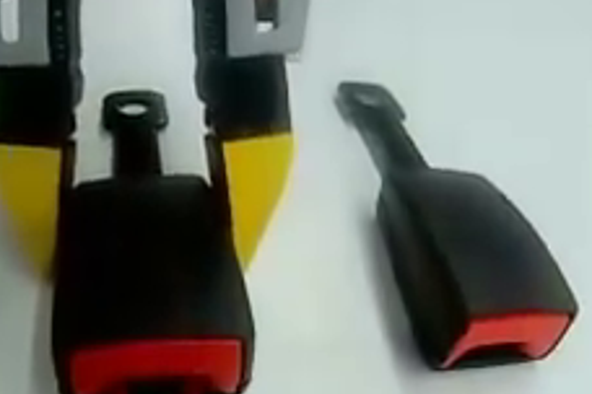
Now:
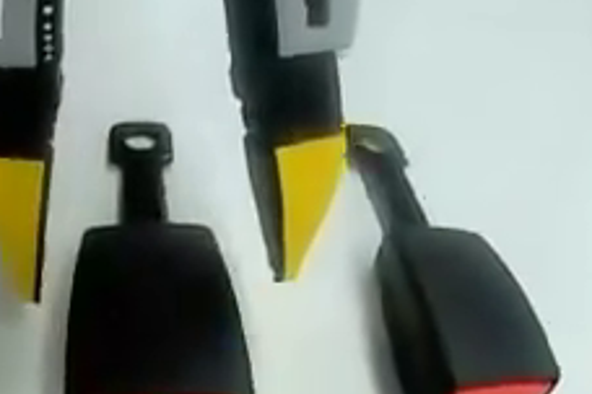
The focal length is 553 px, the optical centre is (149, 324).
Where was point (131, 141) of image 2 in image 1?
[124, 108]
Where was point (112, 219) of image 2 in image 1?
[105, 175]
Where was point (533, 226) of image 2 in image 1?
[536, 177]
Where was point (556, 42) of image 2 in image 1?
[550, 9]
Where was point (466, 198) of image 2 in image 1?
[466, 151]
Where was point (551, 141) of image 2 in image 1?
[550, 99]
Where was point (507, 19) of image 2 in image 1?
out of view
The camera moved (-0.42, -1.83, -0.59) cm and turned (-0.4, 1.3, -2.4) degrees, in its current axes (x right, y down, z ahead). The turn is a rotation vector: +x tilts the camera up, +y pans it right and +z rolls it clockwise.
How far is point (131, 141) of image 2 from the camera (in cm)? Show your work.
Match in image 1: (124, 108)
Lens distortion: too large to triangulate
Estimated depth ≈ 24.8 cm
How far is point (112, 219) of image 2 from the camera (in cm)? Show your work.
Match in image 1: (105, 175)
Lens distortion: small
Corrected for the turn = (105, 175) rotated by (0.4, -1.3, 2.4) degrees = (99, 169)
Disparity in y = 169 − 219 = -50 px
Pixels from centre = 169 − 324 = -155 px
Depth = (focal length × move down − pixels from centre × move ahead) ÷ disparity = (553 × (-1.83) − (-155) × (-0.59)) ÷ (-50) = (-1011.99 − 91.45) ÷ (-50) = -1103.44 ÷ (-50) = 22.1 cm
